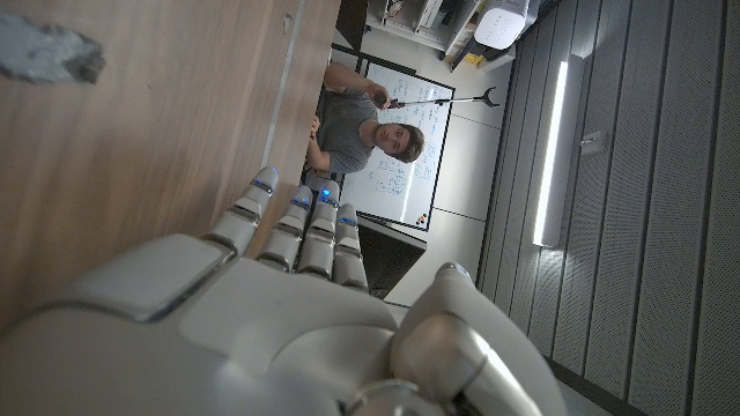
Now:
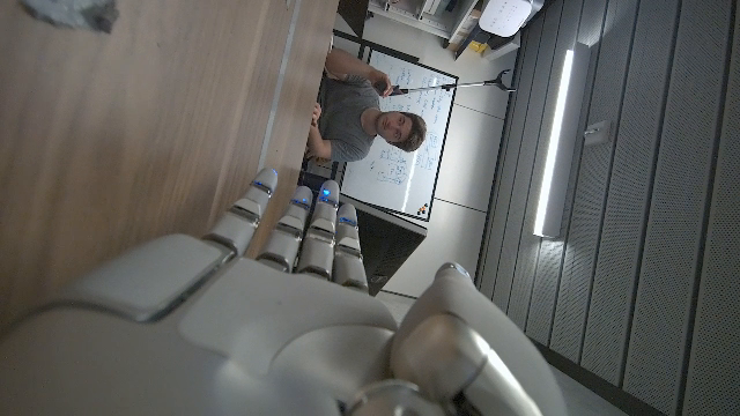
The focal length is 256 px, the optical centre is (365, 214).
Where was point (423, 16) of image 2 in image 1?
[420, 30]
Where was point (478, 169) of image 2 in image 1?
[476, 178]
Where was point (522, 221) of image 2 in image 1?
[521, 229]
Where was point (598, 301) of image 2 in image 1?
[600, 311]
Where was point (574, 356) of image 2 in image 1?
[577, 368]
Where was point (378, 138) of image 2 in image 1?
[376, 149]
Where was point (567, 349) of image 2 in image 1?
[570, 361]
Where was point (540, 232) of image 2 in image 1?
[539, 242]
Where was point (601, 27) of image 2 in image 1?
[594, 39]
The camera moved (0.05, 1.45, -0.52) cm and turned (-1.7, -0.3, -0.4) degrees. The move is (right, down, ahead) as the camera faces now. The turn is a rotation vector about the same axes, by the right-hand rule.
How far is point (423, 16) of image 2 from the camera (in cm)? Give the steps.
In image 1: (420, 30)
Lens distortion: small, but non-square pixels can throw off triangulation
Estimated depth ≈ 213.7 cm
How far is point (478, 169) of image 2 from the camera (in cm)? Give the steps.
In image 1: (476, 178)
Lens distortion: small
Without the rotation = (476, 178) rotated by (1.7, 0.3, 0.4) degrees = (478, 171)
Disparity in y = 171 − 169 = 2 px, too small to triangulate
Estimated depth ≈ 225.7 cm
